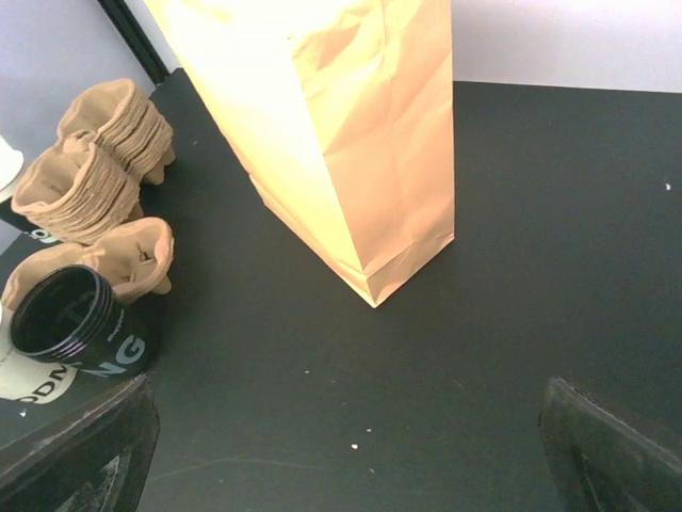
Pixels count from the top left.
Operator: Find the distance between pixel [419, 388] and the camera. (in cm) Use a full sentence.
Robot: The range from the camera to pixel [419, 388] is 35 cm.
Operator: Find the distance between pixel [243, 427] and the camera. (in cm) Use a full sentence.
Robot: The range from the camera to pixel [243, 427] is 38 cm.
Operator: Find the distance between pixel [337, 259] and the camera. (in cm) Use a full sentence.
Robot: The range from the camera to pixel [337, 259] is 38 cm.
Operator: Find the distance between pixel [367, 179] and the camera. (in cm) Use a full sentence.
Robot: The range from the camera to pixel [367, 179] is 29 cm.
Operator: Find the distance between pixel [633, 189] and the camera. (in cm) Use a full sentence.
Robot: The range from the camera to pixel [633, 189] is 41 cm.
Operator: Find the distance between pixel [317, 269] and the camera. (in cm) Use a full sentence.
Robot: The range from the camera to pixel [317, 269] is 45 cm.
